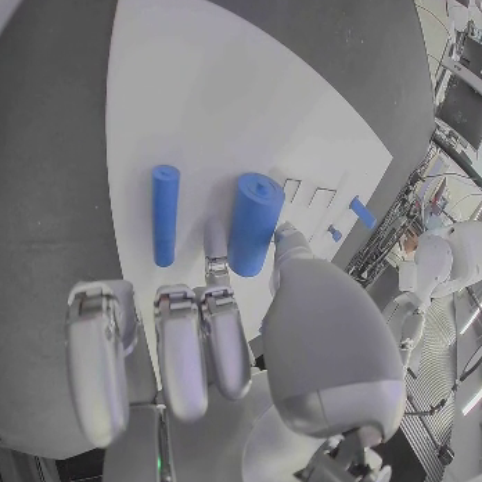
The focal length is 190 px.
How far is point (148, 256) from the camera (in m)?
0.116
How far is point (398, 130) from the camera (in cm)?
23.8
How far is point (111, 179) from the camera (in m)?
0.073
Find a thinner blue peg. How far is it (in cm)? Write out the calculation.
Location: (164, 213)
Edges: (166, 165), (166, 266)
Span in pixels = 266 - 165 = 101 px
Physical span ≈ 5.1 cm
Distance from the camera = focal length · physical span / span in pixels = 190 · 5.1 / 101 = 9.6 cm
